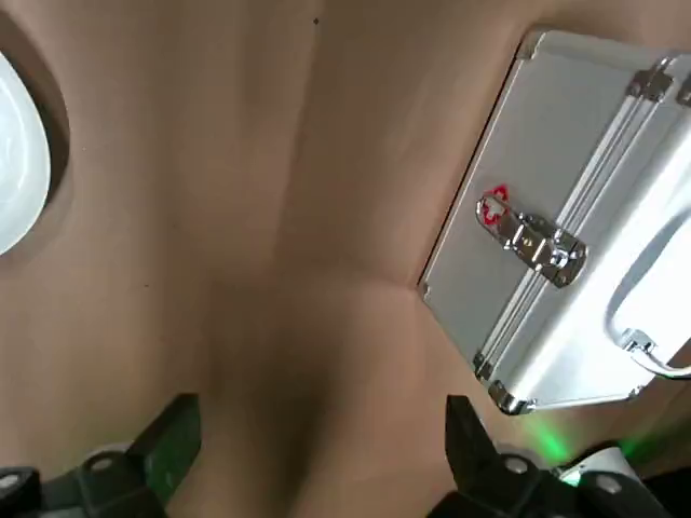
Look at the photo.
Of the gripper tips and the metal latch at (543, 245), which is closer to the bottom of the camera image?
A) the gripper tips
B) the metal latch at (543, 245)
A
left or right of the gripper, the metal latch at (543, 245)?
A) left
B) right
B
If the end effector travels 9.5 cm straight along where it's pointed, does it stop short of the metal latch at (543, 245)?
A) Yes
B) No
A
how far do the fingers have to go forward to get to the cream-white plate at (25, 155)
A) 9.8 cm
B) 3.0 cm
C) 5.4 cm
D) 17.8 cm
A
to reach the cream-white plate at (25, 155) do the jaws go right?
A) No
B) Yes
A
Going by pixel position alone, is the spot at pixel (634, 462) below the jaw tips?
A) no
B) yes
B
